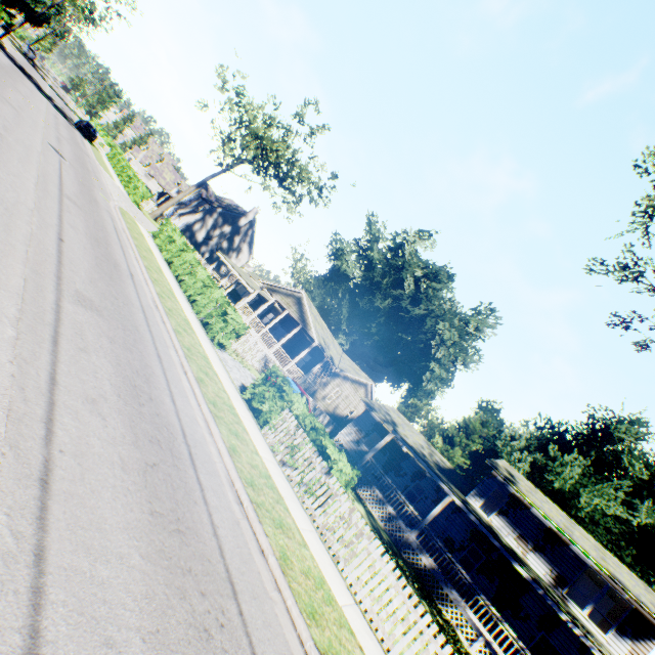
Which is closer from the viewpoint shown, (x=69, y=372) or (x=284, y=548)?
(x=69, y=372)

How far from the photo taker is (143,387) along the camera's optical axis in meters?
6.57

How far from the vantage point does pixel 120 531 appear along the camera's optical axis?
3.66 metres

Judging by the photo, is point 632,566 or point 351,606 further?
point 632,566

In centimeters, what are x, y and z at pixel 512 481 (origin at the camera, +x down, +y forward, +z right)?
(1030, 2189, 1235)

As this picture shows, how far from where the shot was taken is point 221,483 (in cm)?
649

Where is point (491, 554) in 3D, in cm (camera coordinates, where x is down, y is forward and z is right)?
(1441, 2081, 1044)

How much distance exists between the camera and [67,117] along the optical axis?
3759cm

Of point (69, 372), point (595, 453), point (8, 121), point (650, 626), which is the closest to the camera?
point (69, 372)

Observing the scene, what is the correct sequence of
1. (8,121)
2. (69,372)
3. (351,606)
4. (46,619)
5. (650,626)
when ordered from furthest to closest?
(650,626), (8,121), (351,606), (69,372), (46,619)

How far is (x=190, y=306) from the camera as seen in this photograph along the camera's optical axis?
17.1 metres

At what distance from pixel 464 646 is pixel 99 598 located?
60.3 ft

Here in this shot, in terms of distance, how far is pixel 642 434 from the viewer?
119 feet

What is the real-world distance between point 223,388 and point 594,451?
4607cm

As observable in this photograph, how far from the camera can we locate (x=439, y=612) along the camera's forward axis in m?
15.5

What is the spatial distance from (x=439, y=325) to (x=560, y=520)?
33.2 metres

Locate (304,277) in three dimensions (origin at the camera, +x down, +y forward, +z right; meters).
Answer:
(-10.80, 71.25, -5.01)

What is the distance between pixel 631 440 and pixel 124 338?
47.7m

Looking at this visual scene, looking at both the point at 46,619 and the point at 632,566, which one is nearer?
the point at 46,619

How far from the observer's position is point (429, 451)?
28.1 meters

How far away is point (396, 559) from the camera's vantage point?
51.8ft

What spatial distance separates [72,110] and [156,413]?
77.9 meters

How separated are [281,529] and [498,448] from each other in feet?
132
